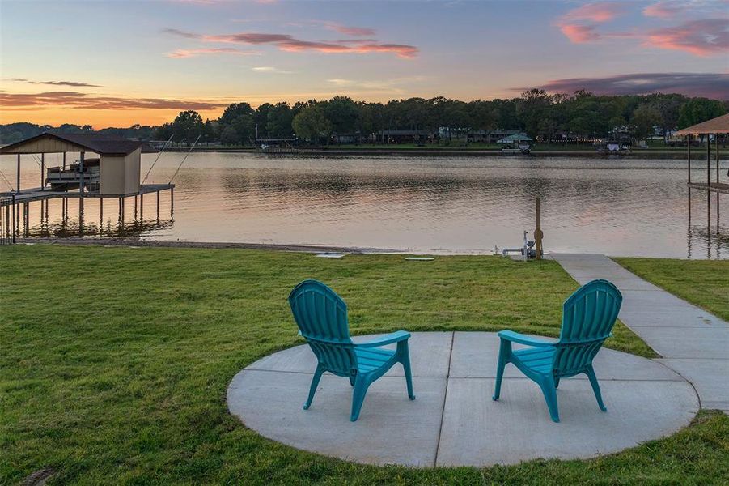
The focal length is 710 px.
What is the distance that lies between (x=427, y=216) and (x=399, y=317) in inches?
1034

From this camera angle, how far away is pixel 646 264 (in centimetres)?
1519

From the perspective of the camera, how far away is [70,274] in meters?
13.2

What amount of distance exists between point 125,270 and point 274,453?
971 cm

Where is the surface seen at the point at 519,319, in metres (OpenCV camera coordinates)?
(1.98, 0.98, 9.12)

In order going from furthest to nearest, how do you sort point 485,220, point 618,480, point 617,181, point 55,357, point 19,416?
point 617,181
point 485,220
point 55,357
point 19,416
point 618,480

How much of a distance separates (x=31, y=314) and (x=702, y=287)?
10348 mm

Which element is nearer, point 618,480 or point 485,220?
point 618,480

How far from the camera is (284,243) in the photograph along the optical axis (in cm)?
2634

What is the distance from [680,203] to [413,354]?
124 ft

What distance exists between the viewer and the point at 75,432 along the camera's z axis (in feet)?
17.3

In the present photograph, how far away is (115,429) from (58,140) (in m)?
33.6

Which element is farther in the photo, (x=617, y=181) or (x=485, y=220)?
(x=617, y=181)

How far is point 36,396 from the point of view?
612 centimetres

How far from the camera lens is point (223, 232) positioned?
30359 millimetres

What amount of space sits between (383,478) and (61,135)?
1389 inches

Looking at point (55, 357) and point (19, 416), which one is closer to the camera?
point (19, 416)

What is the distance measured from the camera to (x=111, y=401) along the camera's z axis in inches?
236

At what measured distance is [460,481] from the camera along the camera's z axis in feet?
14.5

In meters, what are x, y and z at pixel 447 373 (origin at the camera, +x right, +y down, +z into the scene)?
(0.79, 1.22, 6.72)

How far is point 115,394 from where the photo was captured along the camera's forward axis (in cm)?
614

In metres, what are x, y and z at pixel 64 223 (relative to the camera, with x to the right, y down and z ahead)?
(-14.39, -0.91, 34.19)

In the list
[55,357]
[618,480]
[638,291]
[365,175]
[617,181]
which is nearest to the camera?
[618,480]
